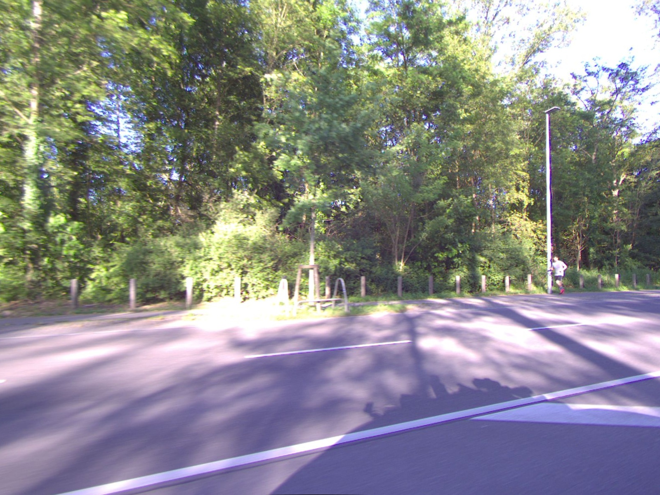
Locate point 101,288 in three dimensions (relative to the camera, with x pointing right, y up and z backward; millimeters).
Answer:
(-7290, -1242, -12767)

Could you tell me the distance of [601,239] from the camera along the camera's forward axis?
33.9m

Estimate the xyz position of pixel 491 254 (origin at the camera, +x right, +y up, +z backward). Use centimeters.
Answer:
(785, -32, -1991)

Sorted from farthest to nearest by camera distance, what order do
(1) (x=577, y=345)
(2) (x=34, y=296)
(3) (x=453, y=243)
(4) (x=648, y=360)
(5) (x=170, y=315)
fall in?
(3) (x=453, y=243)
(2) (x=34, y=296)
(5) (x=170, y=315)
(1) (x=577, y=345)
(4) (x=648, y=360)

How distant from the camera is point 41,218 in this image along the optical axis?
12534mm

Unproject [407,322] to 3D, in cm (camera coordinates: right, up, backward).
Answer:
(171, -159, -897)

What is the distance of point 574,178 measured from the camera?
32.5 meters

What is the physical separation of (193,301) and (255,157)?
280 inches

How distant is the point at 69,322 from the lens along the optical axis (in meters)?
8.66

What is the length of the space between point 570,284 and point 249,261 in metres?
18.4

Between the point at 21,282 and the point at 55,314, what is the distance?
375 centimetres

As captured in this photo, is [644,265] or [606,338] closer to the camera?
[606,338]

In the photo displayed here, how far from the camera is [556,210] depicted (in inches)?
1304

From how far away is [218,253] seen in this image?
1391 centimetres

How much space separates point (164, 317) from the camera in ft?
31.5

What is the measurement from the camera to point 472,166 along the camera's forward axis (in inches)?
990

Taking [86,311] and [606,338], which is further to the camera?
[86,311]

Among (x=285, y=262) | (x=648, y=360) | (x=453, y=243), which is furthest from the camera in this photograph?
(x=453, y=243)

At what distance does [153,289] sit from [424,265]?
11.9m

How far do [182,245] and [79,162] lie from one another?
671cm

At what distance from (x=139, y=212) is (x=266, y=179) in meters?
5.77

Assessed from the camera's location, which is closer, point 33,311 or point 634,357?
point 634,357

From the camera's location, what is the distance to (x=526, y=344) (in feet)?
23.2
